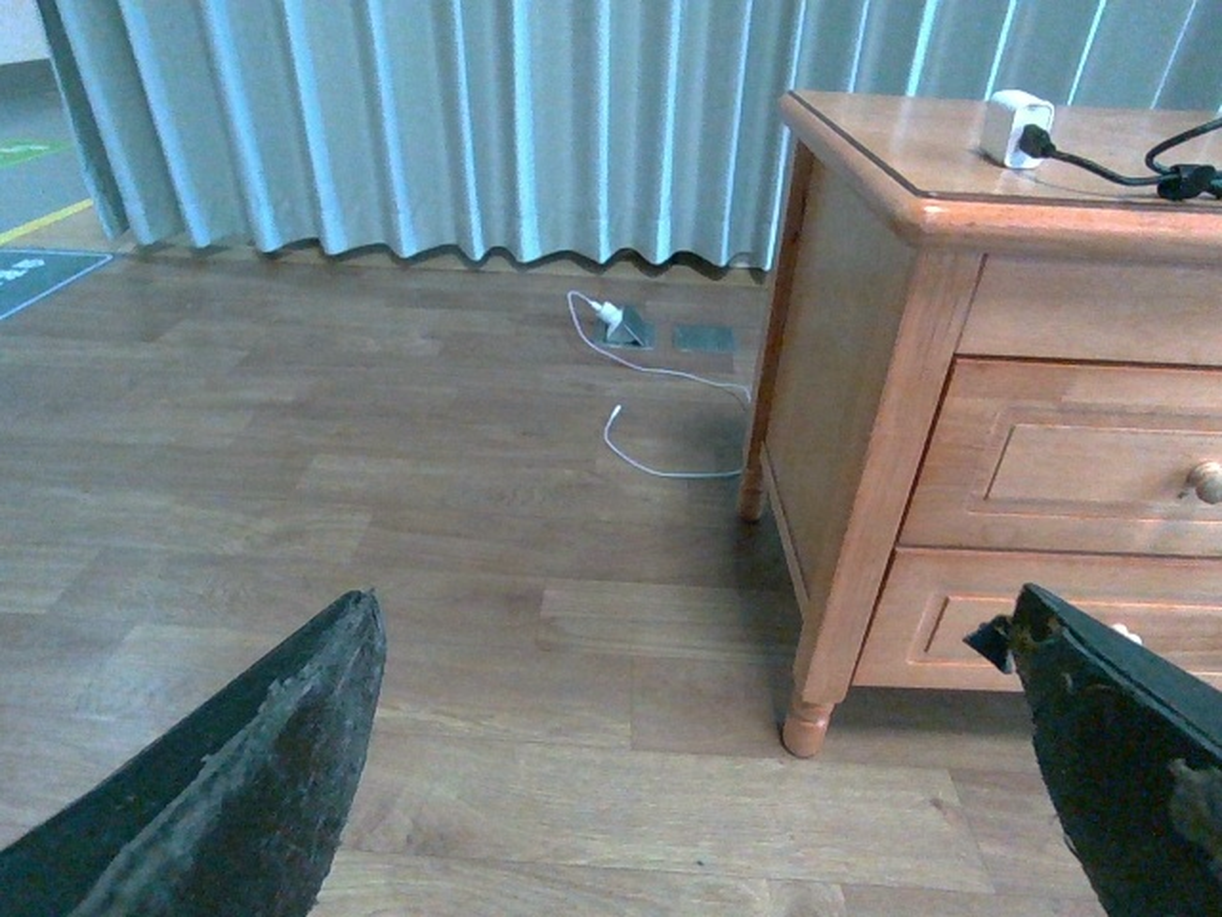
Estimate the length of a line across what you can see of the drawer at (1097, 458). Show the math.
True size ≈ 18.2 cm
Endpoints: (928, 452), (1201, 463)
Size in pixels = √((1201 − 928)² + (463 − 452)²) = 273 px
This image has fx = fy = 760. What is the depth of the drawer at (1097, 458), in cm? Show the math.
Distance from the camera = focal length × true size / size in pixels = 760 × 18.2 / 273 = 50.7 cm
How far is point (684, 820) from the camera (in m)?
0.645
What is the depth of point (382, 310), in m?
1.547
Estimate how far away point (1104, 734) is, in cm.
8.0
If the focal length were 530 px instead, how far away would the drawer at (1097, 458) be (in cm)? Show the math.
Distance from the camera = focal length × true size / size in pixels = 530 × 18.2 / 273 = 35.3 cm
